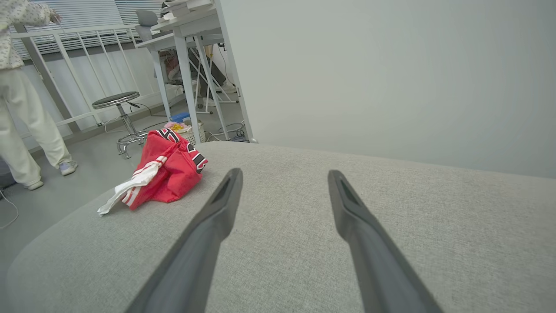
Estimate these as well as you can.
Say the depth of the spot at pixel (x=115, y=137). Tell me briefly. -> The depth of the spot at pixel (x=115, y=137) is 2.46 m.
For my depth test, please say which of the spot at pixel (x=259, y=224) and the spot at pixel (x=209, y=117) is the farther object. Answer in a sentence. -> Between the spot at pixel (x=259, y=224) and the spot at pixel (x=209, y=117), the object deeper in the scene is the spot at pixel (x=209, y=117).
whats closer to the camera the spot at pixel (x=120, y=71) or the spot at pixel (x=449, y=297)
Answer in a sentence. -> Depth-wise, of the spot at pixel (x=120, y=71) and the spot at pixel (x=449, y=297), the nearer is the spot at pixel (x=449, y=297).
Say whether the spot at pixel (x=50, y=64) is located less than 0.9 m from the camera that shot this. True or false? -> false
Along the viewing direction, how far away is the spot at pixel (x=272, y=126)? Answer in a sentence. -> Along the camera's viewing axis, the spot at pixel (x=272, y=126) is 0.82 m out.
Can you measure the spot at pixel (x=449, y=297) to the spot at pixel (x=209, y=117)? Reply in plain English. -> Straight-line distance, the spot at pixel (x=449, y=297) to the spot at pixel (x=209, y=117): 2.39 m.
